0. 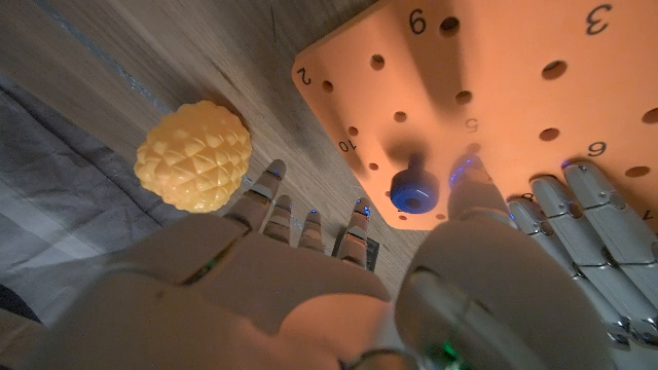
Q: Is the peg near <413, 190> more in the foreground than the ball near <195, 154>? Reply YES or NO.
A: YES
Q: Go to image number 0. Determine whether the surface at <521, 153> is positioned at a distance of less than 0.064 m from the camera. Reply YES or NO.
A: NO
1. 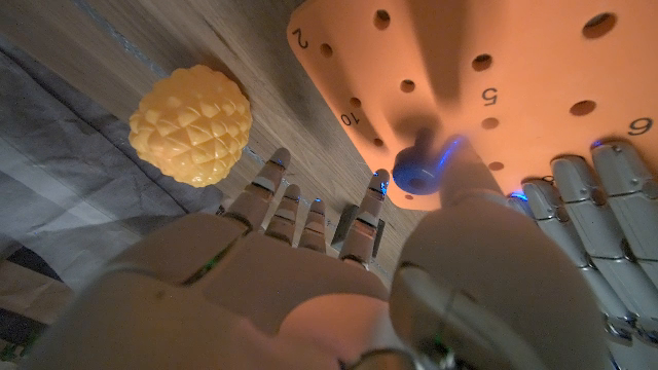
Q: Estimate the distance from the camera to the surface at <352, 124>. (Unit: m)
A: About 0.184 m
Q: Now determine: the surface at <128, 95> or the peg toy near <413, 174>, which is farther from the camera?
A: The surface at <128, 95>
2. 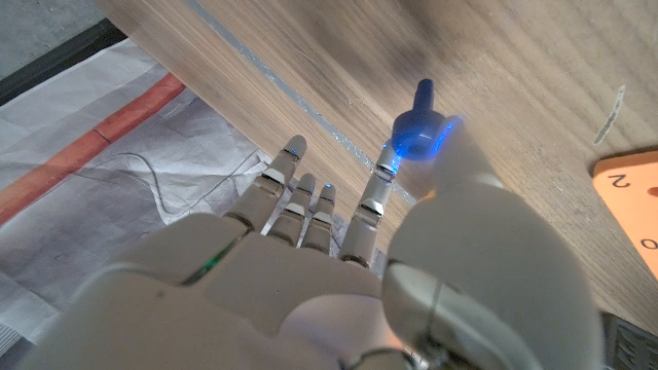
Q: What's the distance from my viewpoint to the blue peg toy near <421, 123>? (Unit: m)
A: About 0.130 m
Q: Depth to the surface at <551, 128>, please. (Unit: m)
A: About 0.148 m
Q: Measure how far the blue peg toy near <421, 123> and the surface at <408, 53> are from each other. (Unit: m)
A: About 0.065 m
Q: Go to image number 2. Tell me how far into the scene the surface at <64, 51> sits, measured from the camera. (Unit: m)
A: About 0.415 m
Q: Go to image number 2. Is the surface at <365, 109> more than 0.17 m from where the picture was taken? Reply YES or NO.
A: YES
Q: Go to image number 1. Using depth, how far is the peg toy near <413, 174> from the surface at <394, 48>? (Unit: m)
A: About 0.066 m
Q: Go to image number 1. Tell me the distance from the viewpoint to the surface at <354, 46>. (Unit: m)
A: About 0.132 m
